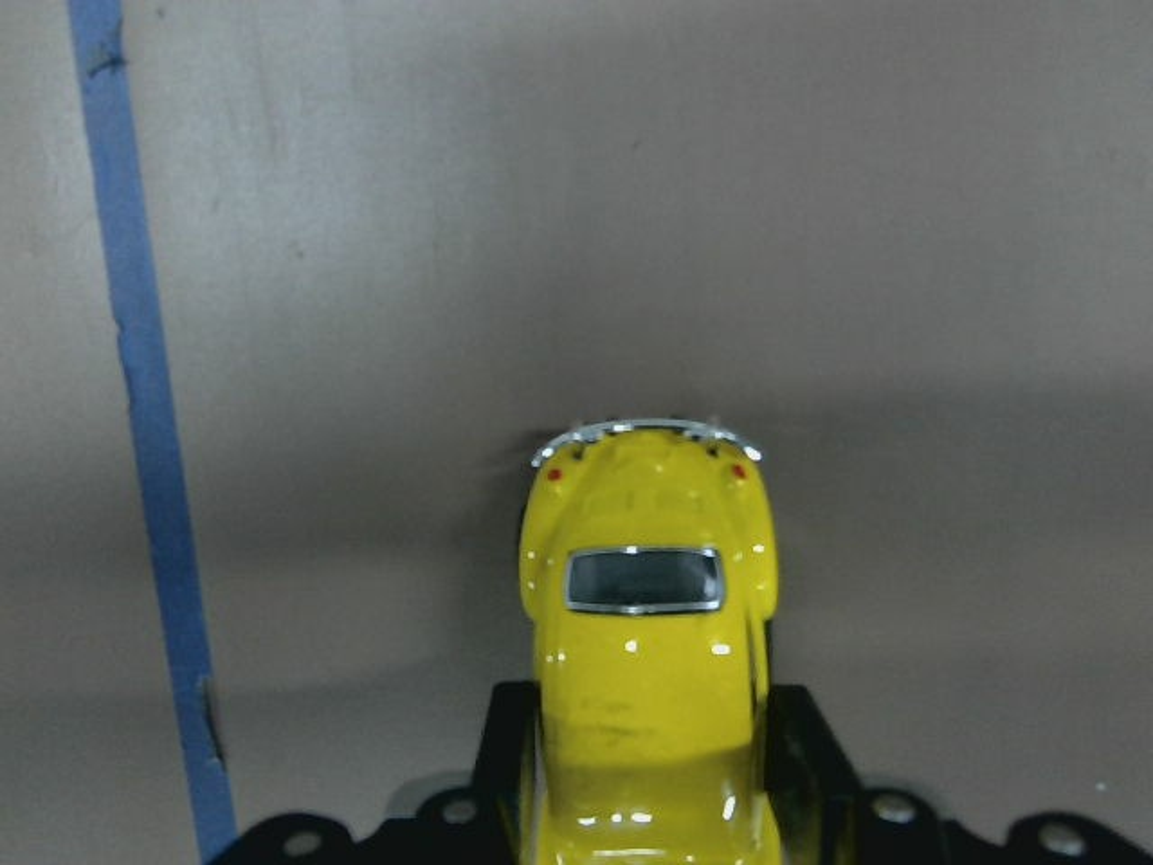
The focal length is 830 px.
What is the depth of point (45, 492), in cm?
18.4
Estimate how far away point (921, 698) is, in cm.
17.7
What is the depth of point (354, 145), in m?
0.165
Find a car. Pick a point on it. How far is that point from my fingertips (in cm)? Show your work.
Where the fingertips would meet: at (645, 734), depth ~ 16.0 cm
Car: at (645, 566), depth ~ 13.8 cm
Forward = object depth - fingertip depth = 13.8 - 16.0 = -2.2 cm
Right of the fingertips ~ -0.2 cm
Down from the fingertips ~ -3.6 cm
Total distance = sqrt(forward**2 + right**2 + down**2) = sqrt((-2.2)**2 + (-0.2)**2 + (-3.6)**2) = 4.2 cm
